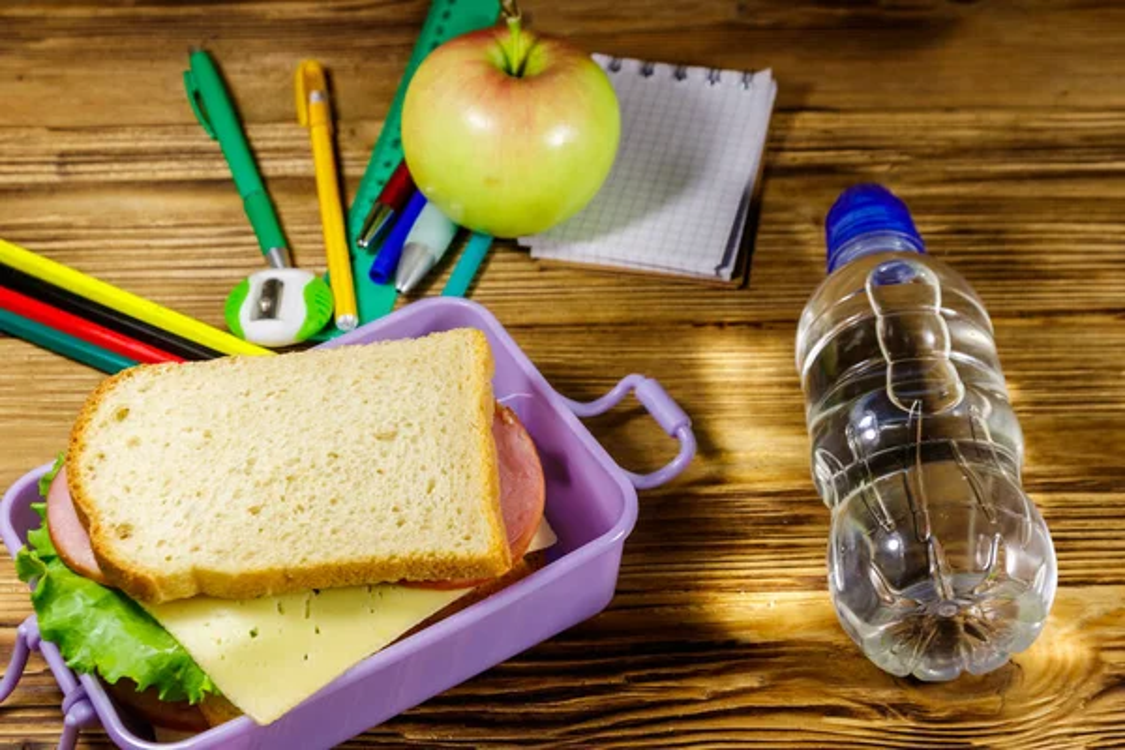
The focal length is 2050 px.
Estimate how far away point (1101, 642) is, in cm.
61.6
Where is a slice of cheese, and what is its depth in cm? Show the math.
Location: (297, 636)
Opposite edges: (195, 659), (555, 539)
Apparent size = sqrt((555 - 195)^2 + (659 - 539)^2) = 379 px
Real size ≈ 10.2 cm
Distance = focal length * real size / apparent size = 2050 * 10.2 / 379 = 55.2 cm
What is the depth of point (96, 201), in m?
0.734
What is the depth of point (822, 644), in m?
0.616
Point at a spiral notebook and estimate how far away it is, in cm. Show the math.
Location: (672, 173)
Opposite edges: (615, 265), (735, 72)
Apparent size = sqrt((735 - 615)^2 + (265 - 72)^2) = 227 px
Real size ≈ 8.3 cm
Distance = focal length * real size / apparent size = 2050 * 8.3 / 227 = 75.0 cm
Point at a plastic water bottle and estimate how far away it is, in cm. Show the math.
Location: (917, 456)
Opposite edges: (857, 186), (962, 670)
Apparent size = sqrt((962 - 857)^2 + (670 - 186)^2) = 495 px
Real size ≈ 15.3 cm
Distance = focal length * real size / apparent size = 2050 * 15.3 / 495 = 63.4 cm
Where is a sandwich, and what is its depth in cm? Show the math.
Location: (280, 520)
Opposite edges: (36, 602), (527, 437)
Apparent size = sqrt((527 - 36)^2 + (602 - 437)^2) = 518 px
Real size ≈ 14.4 cm
Distance = focal length * real size / apparent size = 2050 * 14.4 / 518 = 57.0 cm
